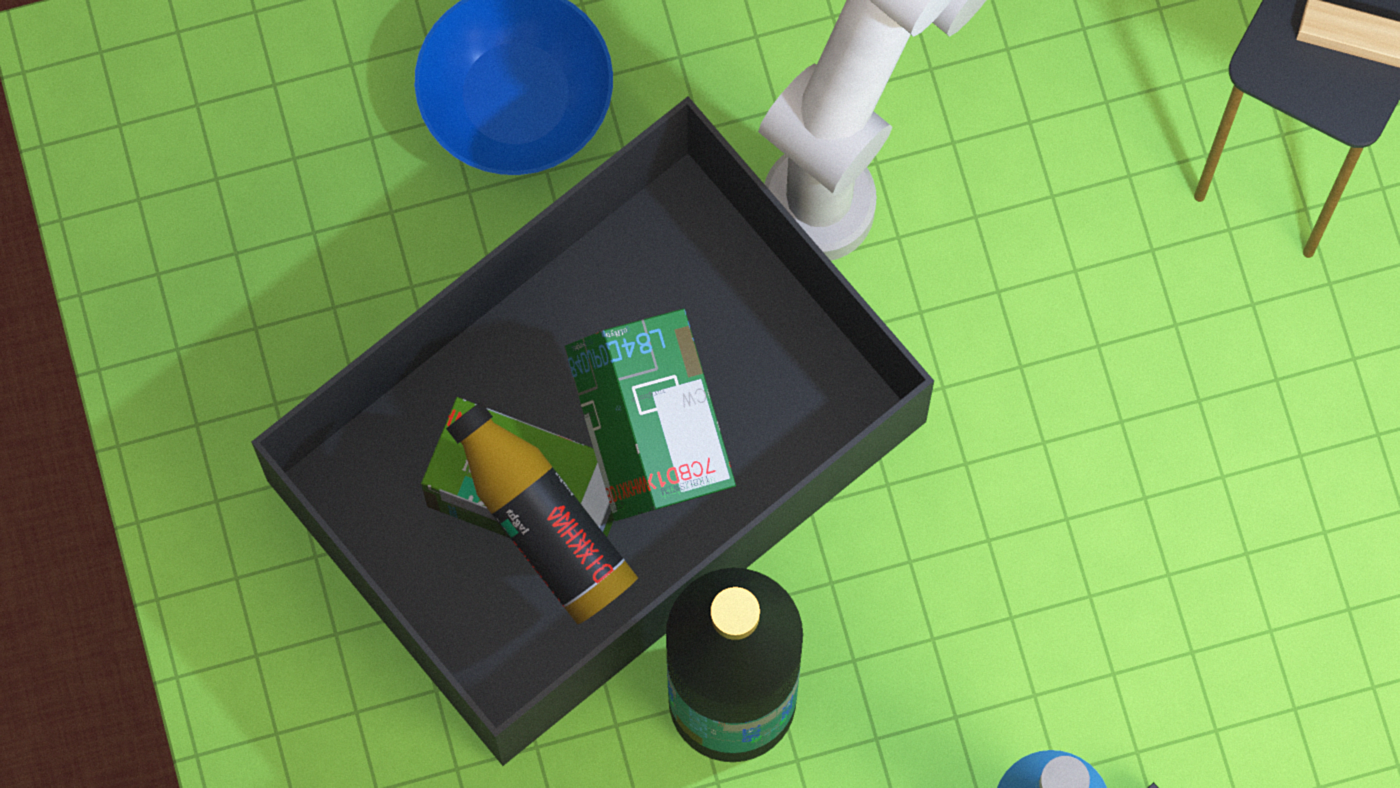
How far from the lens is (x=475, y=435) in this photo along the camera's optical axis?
3152 millimetres

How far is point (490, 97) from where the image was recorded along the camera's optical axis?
334.6 cm

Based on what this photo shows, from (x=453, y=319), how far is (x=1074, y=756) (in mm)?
544

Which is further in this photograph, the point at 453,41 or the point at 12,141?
the point at 12,141

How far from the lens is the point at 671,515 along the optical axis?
3.275m

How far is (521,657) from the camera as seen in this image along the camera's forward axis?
325.1 cm

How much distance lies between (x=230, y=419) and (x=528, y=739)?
12.28 inches

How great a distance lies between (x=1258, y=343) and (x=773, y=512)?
389mm

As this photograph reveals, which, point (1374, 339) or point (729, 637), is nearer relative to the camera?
point (729, 637)

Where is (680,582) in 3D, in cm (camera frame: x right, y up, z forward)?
(-1.3, -12.5, 314.4)

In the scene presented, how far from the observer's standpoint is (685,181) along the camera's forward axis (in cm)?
333.2

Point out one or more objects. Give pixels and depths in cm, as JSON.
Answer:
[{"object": "bottle", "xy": [733, 663], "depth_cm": 298.1}]

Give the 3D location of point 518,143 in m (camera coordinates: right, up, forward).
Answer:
(-0.128, 0.177, 3.338)

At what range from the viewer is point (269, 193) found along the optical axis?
10.937 feet

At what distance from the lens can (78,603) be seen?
4.000 m

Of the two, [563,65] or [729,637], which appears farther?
[563,65]

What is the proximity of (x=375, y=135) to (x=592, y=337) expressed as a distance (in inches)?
11.26

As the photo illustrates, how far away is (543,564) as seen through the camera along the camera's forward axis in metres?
3.151
